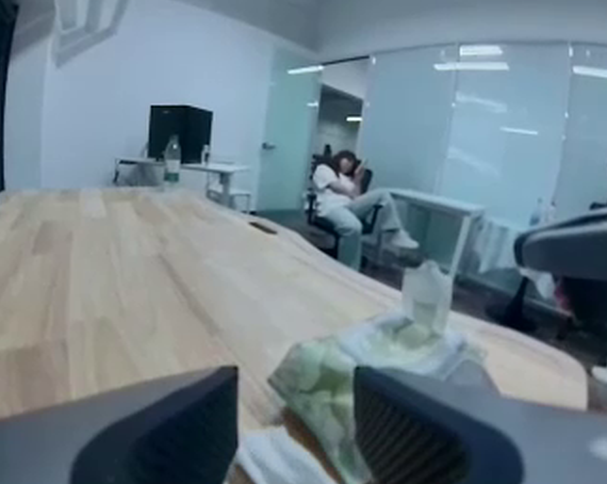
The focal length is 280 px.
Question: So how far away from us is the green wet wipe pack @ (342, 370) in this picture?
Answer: Approximately 0.182 m.

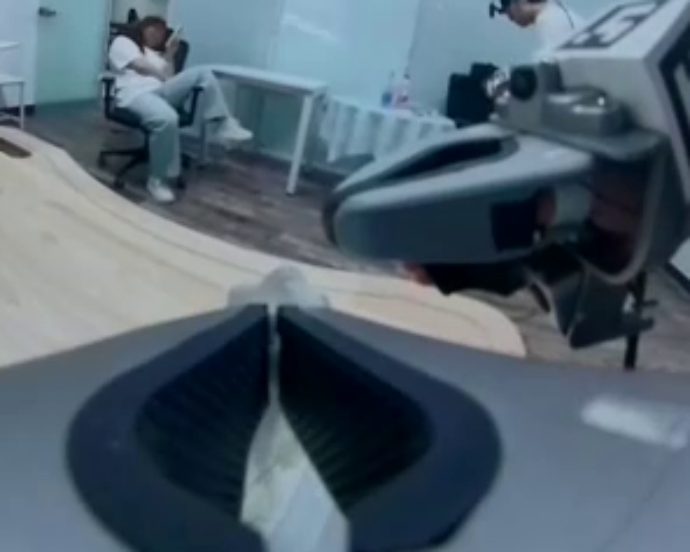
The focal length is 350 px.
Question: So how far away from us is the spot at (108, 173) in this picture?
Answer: Approximately 1.855 m.

